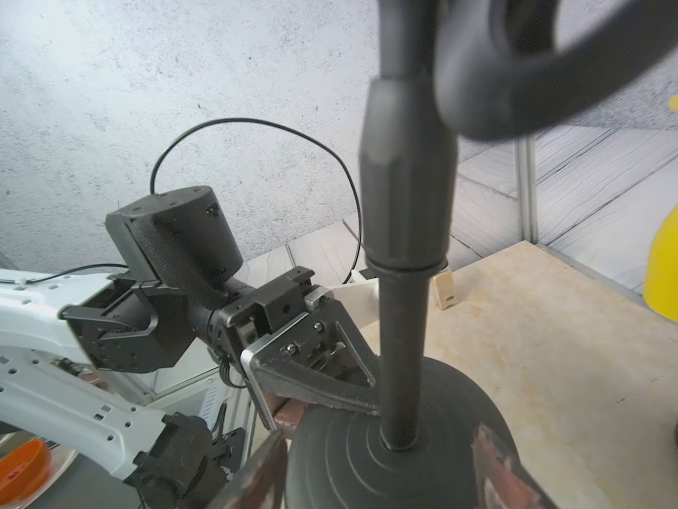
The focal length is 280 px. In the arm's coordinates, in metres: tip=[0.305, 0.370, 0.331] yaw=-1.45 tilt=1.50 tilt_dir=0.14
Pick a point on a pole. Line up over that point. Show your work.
Pole: at (399, 352)
Spot straight below the gripper: (409, 492)
Error right in the image ~ 0.012 m, after correcting for the viewing angle (in raw pixels, the point is left of the landing spot)
Error up in the image ~ 0.013 m
Image right, in the arm's axes = (cos(yaw), sin(yaw)) = (cos(-1.45), sin(-1.45)) = (0.121, -0.993)
Image up, in the arm's axes = (-sin(yaw), cos(yaw)) = (0.993, 0.121)
Move = error right * image right + error up * image up = 0.012 * (0.121, -0.993) + 0.013 * (0.993, 0.121) = (0.014, -0.010) m
New position = tip + move = (0.305, 0.370) + (0.014, -0.010) = (0.319, 0.360) m
Distance to move = sqrt(0.014**2 + (-0.010)**2) = 0.017 m
Lined up before the move (within 0.02 m)? 0.017 < 0.02, so yes
